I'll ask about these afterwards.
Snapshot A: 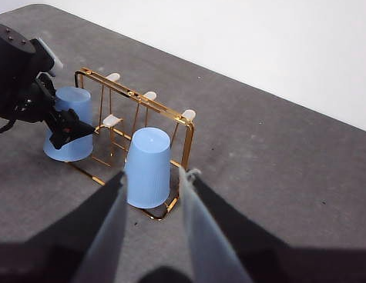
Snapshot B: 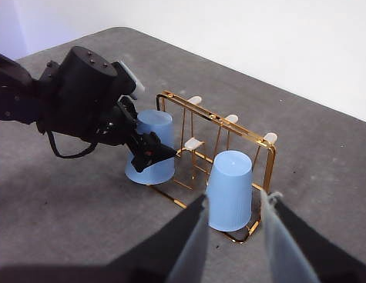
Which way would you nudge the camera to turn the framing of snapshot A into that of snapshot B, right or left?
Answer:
Left.
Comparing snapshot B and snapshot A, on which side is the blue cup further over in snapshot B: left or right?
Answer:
Right.
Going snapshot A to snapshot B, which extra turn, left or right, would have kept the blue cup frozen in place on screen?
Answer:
Right.
